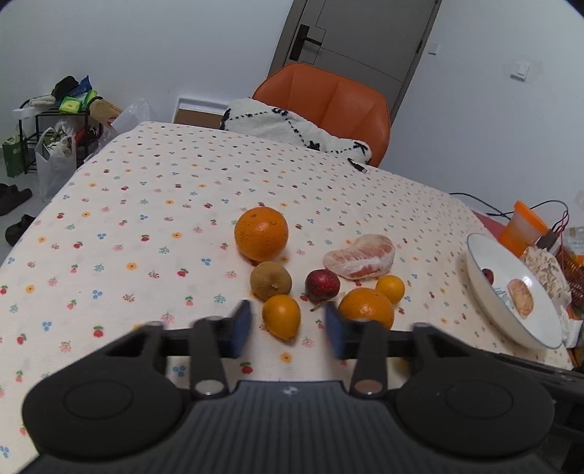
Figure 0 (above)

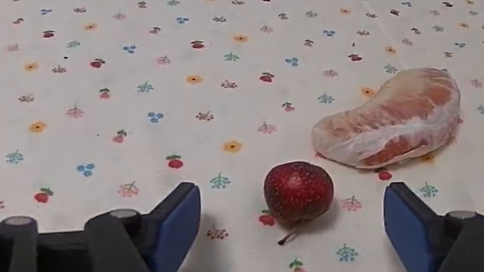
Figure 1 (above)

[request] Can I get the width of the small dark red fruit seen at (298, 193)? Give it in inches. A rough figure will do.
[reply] ~1 in.
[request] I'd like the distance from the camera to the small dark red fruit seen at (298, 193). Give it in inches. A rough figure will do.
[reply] ~6 in.
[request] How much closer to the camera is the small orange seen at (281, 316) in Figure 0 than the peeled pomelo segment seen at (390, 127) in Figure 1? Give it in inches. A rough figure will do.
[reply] 2 in.
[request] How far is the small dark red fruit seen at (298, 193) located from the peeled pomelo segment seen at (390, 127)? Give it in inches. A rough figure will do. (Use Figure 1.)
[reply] ~2 in.
